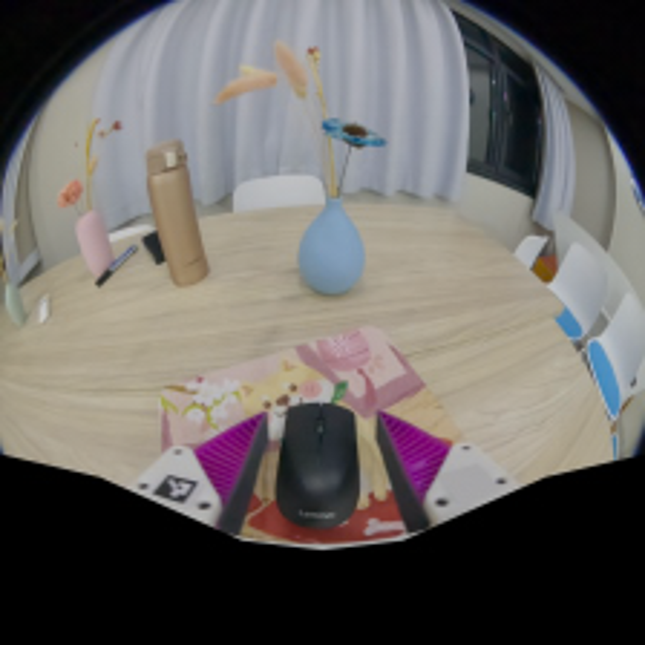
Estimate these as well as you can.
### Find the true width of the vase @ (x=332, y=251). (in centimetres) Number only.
7.5

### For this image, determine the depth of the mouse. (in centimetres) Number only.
14.0

